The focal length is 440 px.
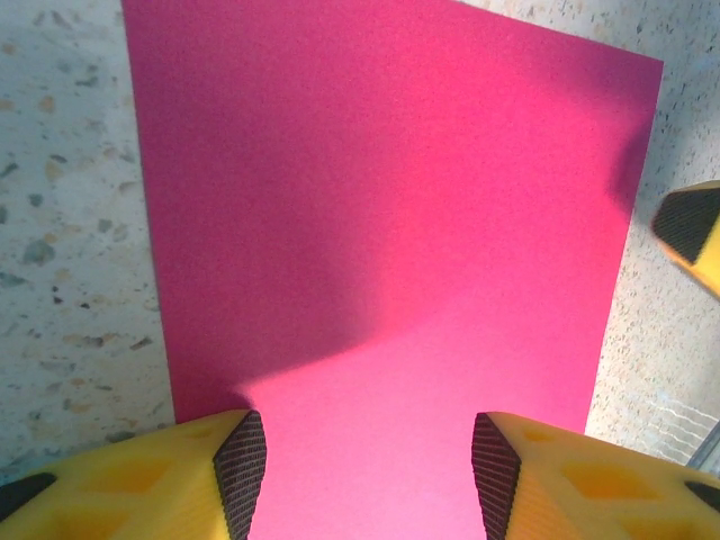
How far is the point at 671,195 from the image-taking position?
151 millimetres

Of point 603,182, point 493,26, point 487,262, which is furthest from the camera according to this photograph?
point 603,182

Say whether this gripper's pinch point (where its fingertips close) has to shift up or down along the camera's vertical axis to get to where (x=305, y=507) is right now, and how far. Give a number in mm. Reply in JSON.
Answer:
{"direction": "down", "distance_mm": 26}

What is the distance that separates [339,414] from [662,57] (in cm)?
17.8

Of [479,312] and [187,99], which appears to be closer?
[187,99]

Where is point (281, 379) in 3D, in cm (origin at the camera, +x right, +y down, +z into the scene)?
(-1.7, 2.4, 9.5)

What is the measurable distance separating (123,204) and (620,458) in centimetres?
8.7

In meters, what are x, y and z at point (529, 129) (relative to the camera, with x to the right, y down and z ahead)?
(0.049, -0.040, 0.126)

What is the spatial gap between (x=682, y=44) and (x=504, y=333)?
0.14m

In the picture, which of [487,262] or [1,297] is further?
[487,262]

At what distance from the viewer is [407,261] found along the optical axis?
0.357 ft

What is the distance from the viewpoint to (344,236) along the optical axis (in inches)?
3.73

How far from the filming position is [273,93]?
7.7 centimetres

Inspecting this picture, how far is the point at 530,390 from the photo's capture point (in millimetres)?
171

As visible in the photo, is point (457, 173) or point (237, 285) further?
point (457, 173)

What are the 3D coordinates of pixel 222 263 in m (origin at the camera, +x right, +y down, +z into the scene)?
(-0.025, -0.001, 0.079)

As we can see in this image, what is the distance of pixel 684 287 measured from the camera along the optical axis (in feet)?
0.87

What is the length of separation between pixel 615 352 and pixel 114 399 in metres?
0.23

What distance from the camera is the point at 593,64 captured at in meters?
0.14

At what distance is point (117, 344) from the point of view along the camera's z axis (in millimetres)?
72

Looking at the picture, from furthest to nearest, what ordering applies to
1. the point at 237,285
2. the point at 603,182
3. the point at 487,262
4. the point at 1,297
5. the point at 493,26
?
the point at 603,182 → the point at 487,262 → the point at 493,26 → the point at 237,285 → the point at 1,297

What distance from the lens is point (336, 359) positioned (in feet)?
0.34

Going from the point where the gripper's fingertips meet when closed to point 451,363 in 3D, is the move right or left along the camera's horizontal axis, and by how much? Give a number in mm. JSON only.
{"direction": "right", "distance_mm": 26}

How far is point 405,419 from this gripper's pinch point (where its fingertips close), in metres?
0.04

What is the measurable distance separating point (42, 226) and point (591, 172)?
0.16 meters

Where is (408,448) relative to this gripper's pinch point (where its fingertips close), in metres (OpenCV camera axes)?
(0.013, 0.019, 0.038)

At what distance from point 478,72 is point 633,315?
176 millimetres
